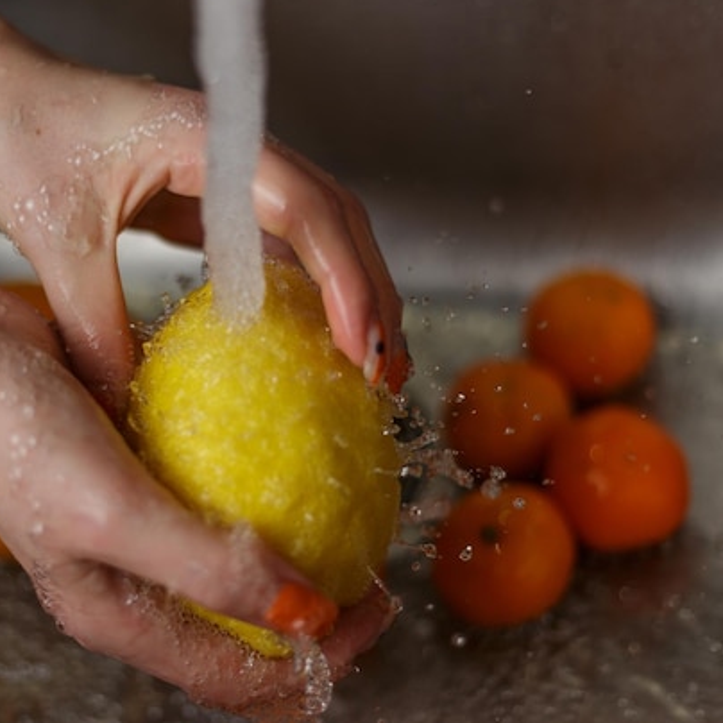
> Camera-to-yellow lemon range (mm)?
543
